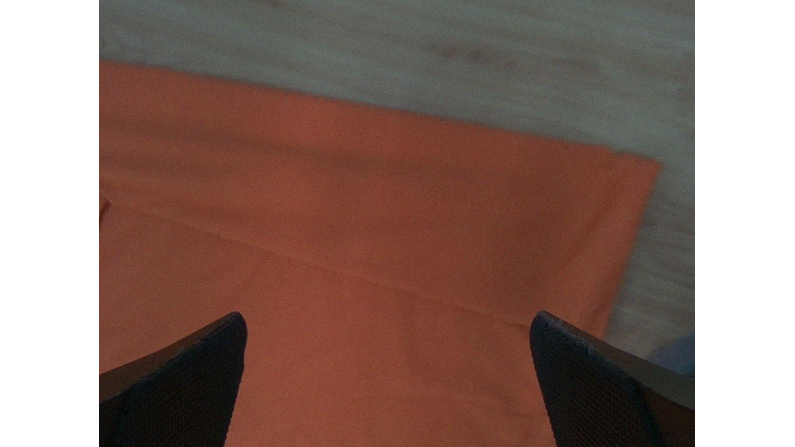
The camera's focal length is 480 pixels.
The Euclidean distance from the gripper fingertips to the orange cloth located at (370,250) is 7.0 in.
